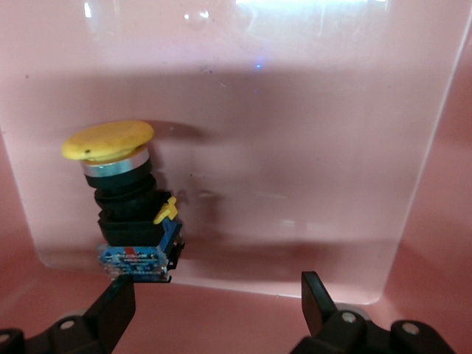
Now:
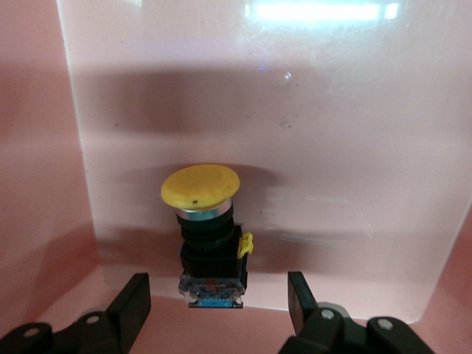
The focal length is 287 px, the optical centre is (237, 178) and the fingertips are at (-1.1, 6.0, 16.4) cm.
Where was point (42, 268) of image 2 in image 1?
out of view
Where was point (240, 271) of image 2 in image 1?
[164, 240]
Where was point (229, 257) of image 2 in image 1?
[145, 222]
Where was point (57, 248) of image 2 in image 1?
out of view
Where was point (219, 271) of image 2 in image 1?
[136, 238]
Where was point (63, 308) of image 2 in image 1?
out of view
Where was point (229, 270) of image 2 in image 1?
[147, 237]
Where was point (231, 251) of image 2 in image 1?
[150, 215]
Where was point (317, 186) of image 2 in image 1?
[248, 143]
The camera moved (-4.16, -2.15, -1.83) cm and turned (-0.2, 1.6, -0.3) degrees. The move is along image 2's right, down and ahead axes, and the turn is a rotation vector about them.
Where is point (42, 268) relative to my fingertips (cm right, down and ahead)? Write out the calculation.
Same point in image 1: out of view, so can't triangulate
Estimated depth ≈ 14.6 cm
Right of the camera ≈ -10.1 cm
Down from the camera ≈ 4.6 cm
Offset = (right, down, depth) - fingertips = (-10.1, 4.6, 14.6) - (-1.1, 6.0, 16.4) = (-9.0, -1.4, -1.8) cm
Between the fingers? no
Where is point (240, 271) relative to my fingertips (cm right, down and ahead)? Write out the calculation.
Same point in image 1: (164, 240)
Lens distortion: small
Corrected for the turn = (164, 240) rotated by (0.2, -1.6, 0.3) degrees = (155, 239)
Disparity in x = 155 - 240 = -85 px
Pixels from centre = 155 - 237 = -82 px
Depth = (focal length * move right - pixels from centre * move ahead) / disparity = (287 * (-4.16) - (-82) * (-1.83)) / (-85) = (-1193.92 - 150.06) / (-85) = -1343.98 / (-85) = 15.8 cm
Right of the camera = (x - centre x) * depth / focal length = (240 - 237) * 15.8 / 287 = 0.2 cm
Down from the camera = (y - centre y) * depth / focal length = (271 - 178) * 15.8 / 287 = 5.1 cm
Offset = (right, down, depth) - fingertips = (0.2, 5.1, 15.8) - (-1.1, 6.0, 16.4) = (1.3, -0.9, -0.6) cm
Between the fingers? yes
